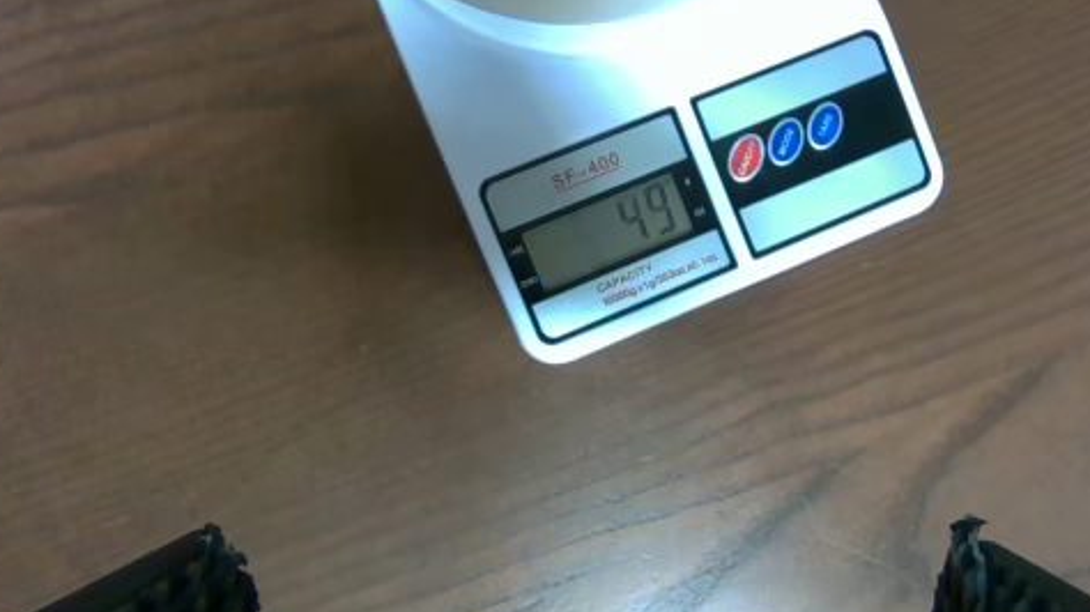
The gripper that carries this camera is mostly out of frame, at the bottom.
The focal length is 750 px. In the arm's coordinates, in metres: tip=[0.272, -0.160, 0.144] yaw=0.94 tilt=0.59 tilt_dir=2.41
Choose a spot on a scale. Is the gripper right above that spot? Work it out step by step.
Scale: pixel (686, 143)
Going straight down, the gripper lands at: (559, 482)
Error right in the picture ≈ 0.037 m
Error up in the picture ≈ 0.107 m
Picture right, in the arm's axes = (cos(yaw), sin(yaw)) = (cos(0.94), sin(0.94)) = (0.590, 0.808)
Picture up, in the arm's axes = (-sin(yaw), cos(yaw)) = (-0.808, 0.590)
Move = error right × picture right + error up × picture up = 0.037 × (0.590, 0.808) + 0.107 × (-0.808, 0.590) = (-0.065, 0.093) m
Goal = tip + move = (0.272, -0.160) + (-0.065, 0.093) = (0.207, -0.067) m
Length of the move = √((-0.065)² + 0.093²) = 0.113 m
Lined up (within 0.02 m)? 0.113 ≥ 0.02, so no
